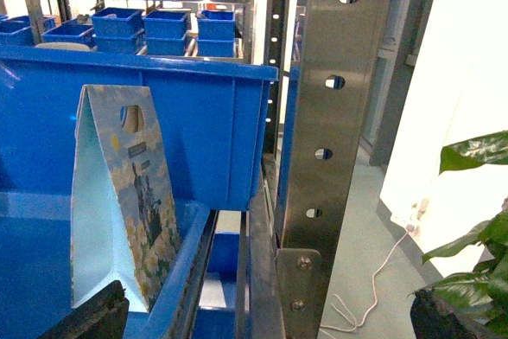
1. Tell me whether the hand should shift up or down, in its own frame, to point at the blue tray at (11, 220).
down
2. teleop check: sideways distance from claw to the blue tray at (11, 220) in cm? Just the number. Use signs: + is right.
-27.8
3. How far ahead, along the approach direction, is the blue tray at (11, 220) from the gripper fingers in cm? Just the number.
26.5
